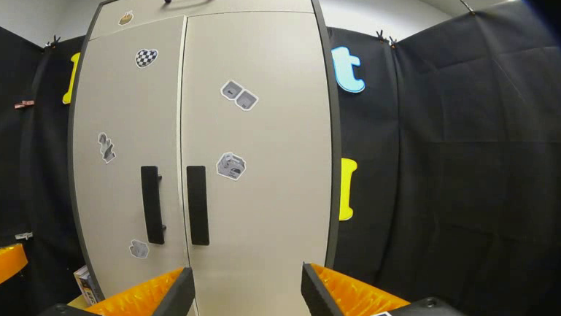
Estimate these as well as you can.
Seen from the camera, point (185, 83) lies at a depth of 345 mm.
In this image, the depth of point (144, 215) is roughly 333 mm.
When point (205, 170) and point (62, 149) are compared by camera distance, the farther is point (62, 149).
